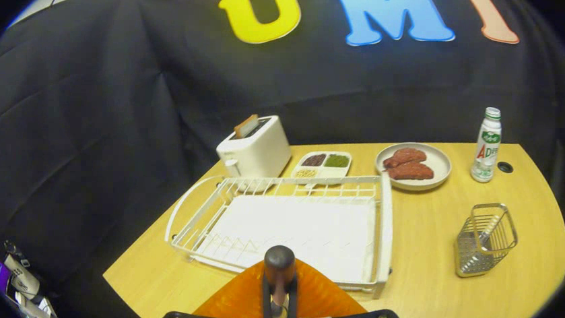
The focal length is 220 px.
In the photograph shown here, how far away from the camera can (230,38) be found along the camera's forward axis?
0.70 metres

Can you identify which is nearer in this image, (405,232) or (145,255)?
(405,232)

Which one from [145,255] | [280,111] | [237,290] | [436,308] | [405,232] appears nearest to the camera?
[237,290]

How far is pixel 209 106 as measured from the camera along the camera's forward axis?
899 millimetres

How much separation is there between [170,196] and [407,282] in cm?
98.7

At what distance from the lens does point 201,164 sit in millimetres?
1089

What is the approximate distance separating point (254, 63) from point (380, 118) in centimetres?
48.9

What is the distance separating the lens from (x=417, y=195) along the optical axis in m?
0.42

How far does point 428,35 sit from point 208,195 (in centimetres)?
88.3

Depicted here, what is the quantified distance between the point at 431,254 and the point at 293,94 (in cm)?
67.6

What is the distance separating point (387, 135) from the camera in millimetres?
682

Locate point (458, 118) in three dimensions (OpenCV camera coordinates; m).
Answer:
(0.563, -0.162, 0.534)

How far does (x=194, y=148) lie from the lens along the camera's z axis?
1053 millimetres

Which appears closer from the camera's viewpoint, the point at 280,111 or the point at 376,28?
the point at 376,28

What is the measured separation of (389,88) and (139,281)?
0.90 meters

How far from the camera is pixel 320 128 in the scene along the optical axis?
772mm

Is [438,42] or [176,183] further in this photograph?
[176,183]

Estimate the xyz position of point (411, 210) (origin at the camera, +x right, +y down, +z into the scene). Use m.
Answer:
(0.265, 0.116, 0.385)

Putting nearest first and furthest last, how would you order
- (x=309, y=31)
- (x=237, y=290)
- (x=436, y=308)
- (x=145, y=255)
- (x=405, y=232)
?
1. (x=237, y=290)
2. (x=436, y=308)
3. (x=405, y=232)
4. (x=145, y=255)
5. (x=309, y=31)

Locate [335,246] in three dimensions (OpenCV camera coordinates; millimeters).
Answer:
(95, 178, 359)

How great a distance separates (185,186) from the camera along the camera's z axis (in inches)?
39.62

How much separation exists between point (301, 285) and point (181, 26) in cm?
107.5

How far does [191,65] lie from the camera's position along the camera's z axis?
0.81 m
